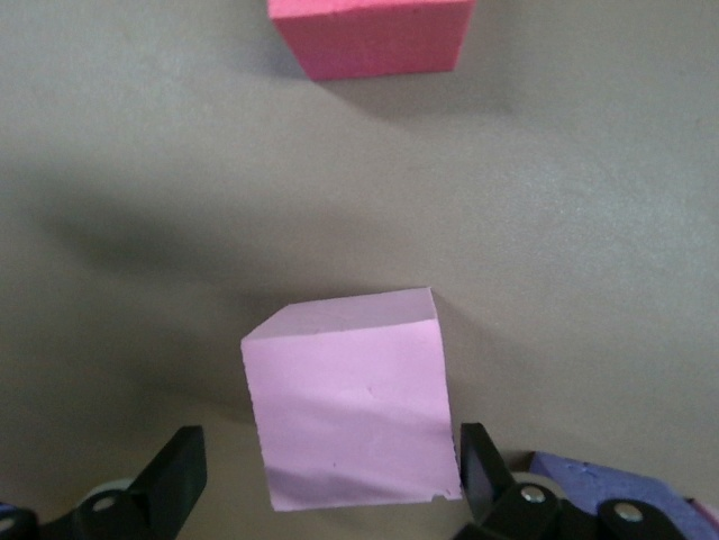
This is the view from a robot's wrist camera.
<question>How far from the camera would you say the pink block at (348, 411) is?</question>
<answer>By my estimate, the pink block at (348, 411) is 13.3 centimeters from the camera.</answer>
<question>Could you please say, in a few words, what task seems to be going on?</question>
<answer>Probably picking up a foam-like block</answer>
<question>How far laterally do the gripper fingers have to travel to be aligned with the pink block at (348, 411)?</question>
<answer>Seen from the wrist camera, the pink block at (348, 411) is offset from the fingertips by 0.6 centimeters right.</answer>
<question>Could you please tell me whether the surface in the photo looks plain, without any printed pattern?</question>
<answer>Yes, it looks plain.</answer>
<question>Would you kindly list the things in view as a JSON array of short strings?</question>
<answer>["light pink block", "bright pink block", "blue-purple block", "black gripper fingers", "plain grey-beige surface"]</answer>
